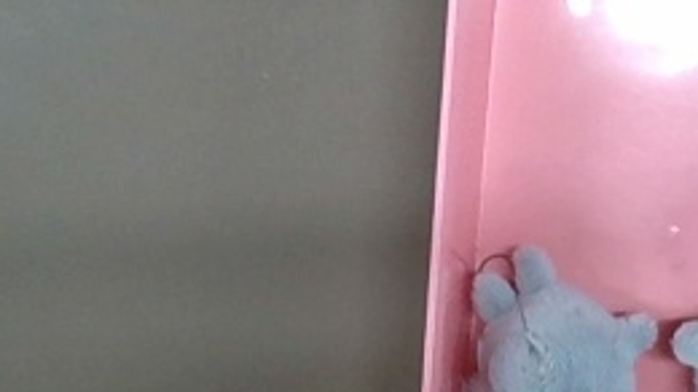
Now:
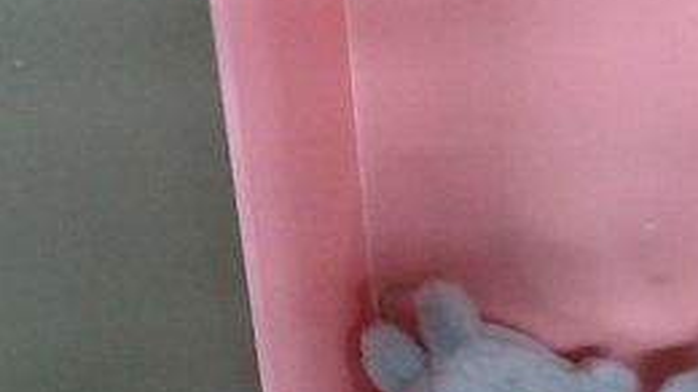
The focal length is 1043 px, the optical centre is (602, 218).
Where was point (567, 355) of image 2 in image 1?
[610, 312]
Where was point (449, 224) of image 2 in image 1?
[538, 215]
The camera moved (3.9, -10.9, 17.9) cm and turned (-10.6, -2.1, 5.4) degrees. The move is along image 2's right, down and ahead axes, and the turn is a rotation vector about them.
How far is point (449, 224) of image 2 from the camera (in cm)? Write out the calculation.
Same point in image 1: (538, 215)
Lens distortion: small
Without the rotation = (538, 215) rotated by (10.6, 2.1, -5.4) degrees = (566, 25)
Parallax in y = 25 - 224 = -199 px
Pixels from centre = 25 - 218 = -193 px
Depth = (focal length * move down - pixels from centre * move ahead) / parallax = (1043 * (-10.9) - (-193) * 17.9) / (-199) = (-11368.7 - (-3454.7)) / (-199) = -7914 / (-199) = 39.8 cm
